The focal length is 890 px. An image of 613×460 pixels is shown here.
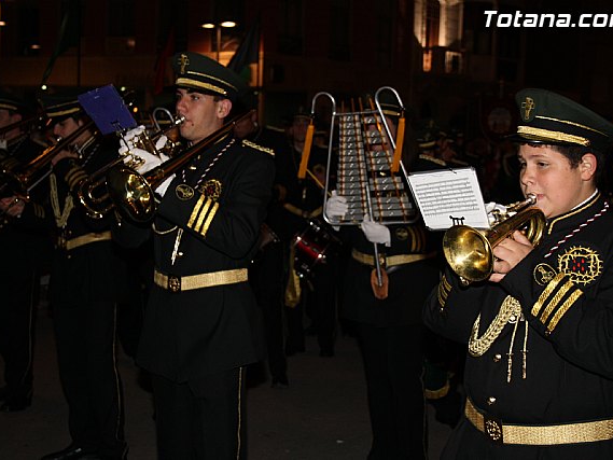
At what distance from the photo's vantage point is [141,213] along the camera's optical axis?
3774mm

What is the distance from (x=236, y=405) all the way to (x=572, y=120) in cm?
210

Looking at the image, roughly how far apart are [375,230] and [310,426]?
2.01 m

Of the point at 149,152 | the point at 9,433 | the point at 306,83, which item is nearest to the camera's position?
the point at 149,152

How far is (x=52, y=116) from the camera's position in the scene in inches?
220

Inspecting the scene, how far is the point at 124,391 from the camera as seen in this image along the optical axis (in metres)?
6.91

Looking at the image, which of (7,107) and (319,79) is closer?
(7,107)

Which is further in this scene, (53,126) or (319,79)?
(319,79)

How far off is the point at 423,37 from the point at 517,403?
2956 cm

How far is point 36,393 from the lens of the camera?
6.79 meters

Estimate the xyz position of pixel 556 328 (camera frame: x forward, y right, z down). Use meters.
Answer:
(2.54, 0.71, 0.28)

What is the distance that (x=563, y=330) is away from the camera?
2529mm

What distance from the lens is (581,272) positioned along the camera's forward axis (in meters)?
2.67

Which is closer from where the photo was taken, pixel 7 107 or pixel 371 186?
pixel 371 186

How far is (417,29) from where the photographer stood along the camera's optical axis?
100ft

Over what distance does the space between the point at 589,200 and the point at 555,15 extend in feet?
34.2

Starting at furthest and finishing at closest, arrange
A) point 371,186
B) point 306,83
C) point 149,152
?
1. point 306,83
2. point 371,186
3. point 149,152

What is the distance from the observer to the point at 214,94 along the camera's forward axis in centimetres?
421

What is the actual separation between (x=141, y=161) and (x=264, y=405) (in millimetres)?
3117

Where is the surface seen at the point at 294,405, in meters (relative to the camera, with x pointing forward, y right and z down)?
(6.65, -0.09, 1.32)

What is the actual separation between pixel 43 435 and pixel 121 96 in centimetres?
265

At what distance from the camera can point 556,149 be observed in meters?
2.70

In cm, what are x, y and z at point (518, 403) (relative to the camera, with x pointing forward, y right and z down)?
(273, 65, 53)
